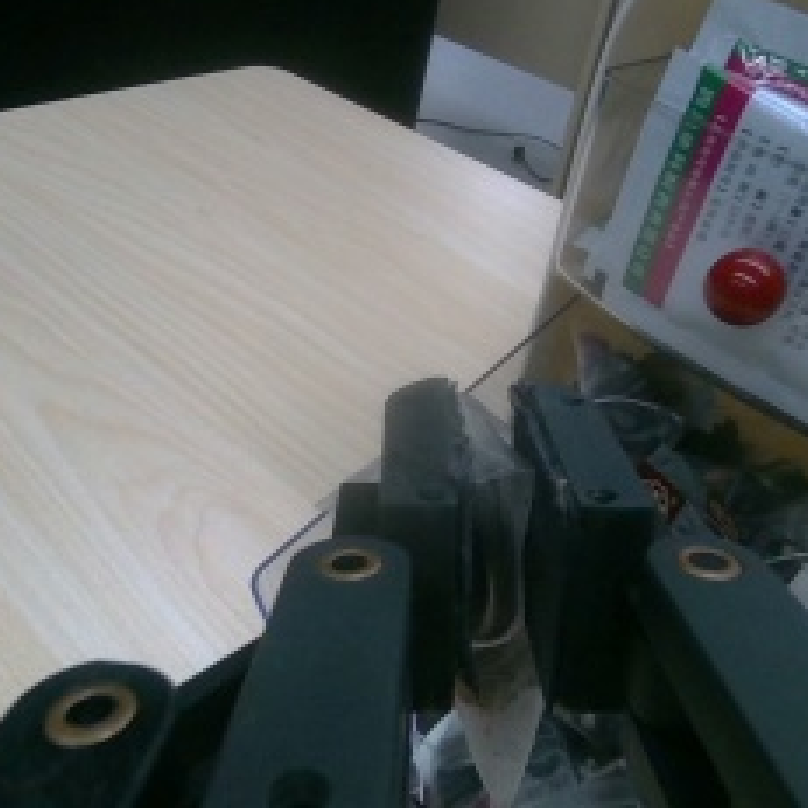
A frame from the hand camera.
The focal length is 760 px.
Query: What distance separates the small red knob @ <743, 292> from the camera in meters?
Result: ~0.17 m
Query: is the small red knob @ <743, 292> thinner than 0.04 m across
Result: Yes
